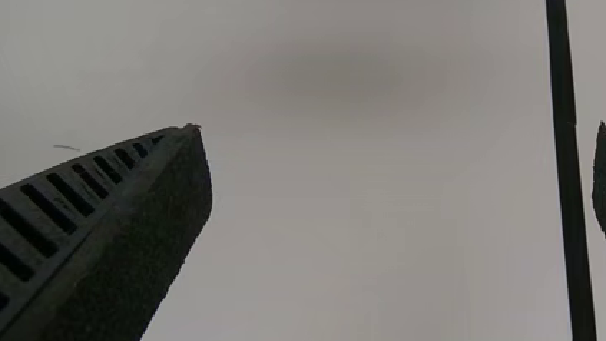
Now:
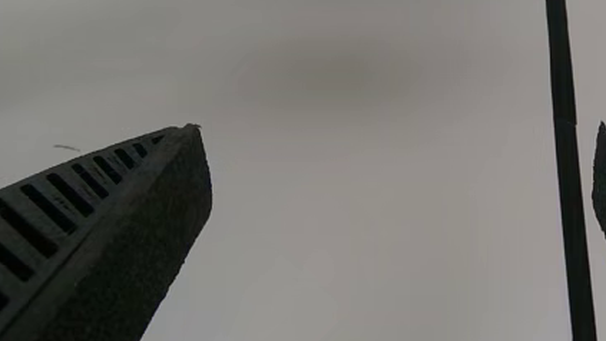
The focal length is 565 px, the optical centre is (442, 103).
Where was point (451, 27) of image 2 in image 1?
[451, 27]
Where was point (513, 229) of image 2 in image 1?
[513, 230]
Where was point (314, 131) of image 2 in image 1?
[314, 131]
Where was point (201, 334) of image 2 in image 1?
[201, 334]
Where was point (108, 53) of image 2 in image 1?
[107, 53]
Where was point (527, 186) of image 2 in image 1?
[527, 187]
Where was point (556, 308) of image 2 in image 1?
[556, 308]
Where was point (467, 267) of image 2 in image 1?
[467, 267]
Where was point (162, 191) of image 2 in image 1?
on the gripper
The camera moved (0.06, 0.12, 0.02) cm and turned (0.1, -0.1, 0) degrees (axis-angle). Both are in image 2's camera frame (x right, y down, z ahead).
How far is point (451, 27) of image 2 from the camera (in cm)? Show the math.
Same point in image 1: (451, 27)
Lens distortion: small
Without the rotation = (451, 27) rotated by (-0.1, 0.1, 0) degrees = (452, 28)
Disparity in x = 452 - 451 = 1 px, too small to triangulate
Estimated depth ≈ 51.0 cm
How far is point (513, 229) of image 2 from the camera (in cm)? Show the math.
Same point in image 1: (513, 230)
Lens distortion: small
Without the rotation = (513, 230) rotated by (-0.1, 0.1, 0) degrees = (514, 231)
Disparity in y = 231 - 229 = 2 px, too small to triangulate
Estimated depth ≈ 43.4 cm
